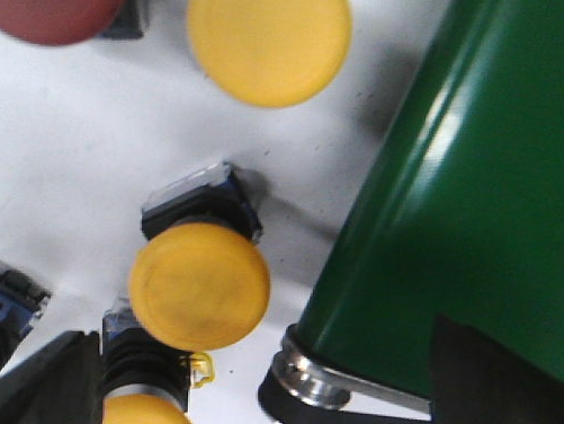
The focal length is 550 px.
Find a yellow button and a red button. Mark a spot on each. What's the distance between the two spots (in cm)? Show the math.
Yellow button: at (272, 47), depth: about 12.8 cm
Red button: at (37, 17), depth: about 12.3 cm
Gap in the image plane: about 5.2 cm
Depth gap = 12.8 - 12.3 = 0.5 cm
Total distance = sqrt(gap in the image plane^2 + depth gap^2) = sqrt(5.2^2 + 0.5^2) = 5.2 cm
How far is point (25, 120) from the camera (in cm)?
20.1
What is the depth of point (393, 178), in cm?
15.2
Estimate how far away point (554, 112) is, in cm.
14.7
